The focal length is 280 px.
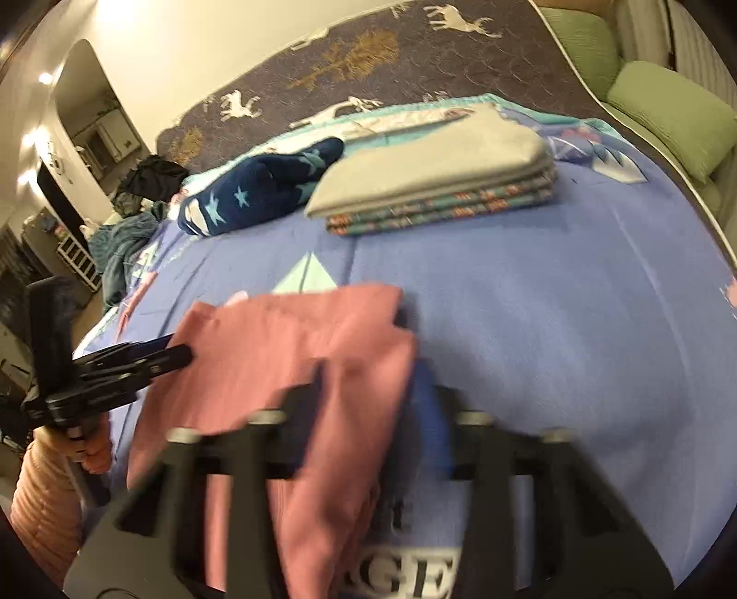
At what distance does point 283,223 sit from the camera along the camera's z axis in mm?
329

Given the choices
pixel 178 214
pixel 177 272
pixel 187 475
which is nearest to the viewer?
pixel 187 475

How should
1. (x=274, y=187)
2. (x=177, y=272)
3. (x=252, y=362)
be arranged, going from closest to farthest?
1. (x=252, y=362)
2. (x=274, y=187)
3. (x=177, y=272)

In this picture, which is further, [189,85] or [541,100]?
[189,85]

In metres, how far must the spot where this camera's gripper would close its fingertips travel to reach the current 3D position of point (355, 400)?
0.027

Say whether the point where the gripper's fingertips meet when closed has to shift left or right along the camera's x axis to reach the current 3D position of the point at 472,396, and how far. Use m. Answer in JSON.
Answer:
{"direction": "right", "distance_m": 0.053}

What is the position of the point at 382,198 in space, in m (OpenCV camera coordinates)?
(0.011, -0.078, 0.228)

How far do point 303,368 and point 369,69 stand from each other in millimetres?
998

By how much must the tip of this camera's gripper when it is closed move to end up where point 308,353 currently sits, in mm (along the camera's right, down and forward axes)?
(-38, 1, 38)

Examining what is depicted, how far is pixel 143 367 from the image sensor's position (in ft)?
0.501

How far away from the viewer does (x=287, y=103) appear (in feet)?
2.868

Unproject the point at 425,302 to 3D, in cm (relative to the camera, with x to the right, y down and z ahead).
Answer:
(3.7, 0.7, 18.4)

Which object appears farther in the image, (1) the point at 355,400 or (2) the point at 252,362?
(2) the point at 252,362

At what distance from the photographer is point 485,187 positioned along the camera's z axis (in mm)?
209

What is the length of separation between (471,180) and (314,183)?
245 millimetres

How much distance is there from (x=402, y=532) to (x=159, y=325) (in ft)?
1.124

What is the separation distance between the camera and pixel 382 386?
0.110m

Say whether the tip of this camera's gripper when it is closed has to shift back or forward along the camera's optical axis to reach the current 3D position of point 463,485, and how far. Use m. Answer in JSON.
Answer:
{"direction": "back", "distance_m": 0.024}

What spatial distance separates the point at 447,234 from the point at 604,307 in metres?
0.134

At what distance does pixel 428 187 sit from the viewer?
0.711ft

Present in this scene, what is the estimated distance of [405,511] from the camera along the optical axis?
10.5 centimetres

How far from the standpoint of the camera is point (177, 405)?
17.7 centimetres

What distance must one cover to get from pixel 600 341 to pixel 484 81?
84.0 centimetres

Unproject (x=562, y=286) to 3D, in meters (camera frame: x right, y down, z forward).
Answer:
(0.128, -0.003, 0.156)

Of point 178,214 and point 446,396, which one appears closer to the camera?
point 446,396

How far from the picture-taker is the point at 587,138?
0.805 feet

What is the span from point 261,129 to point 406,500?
3.866 ft
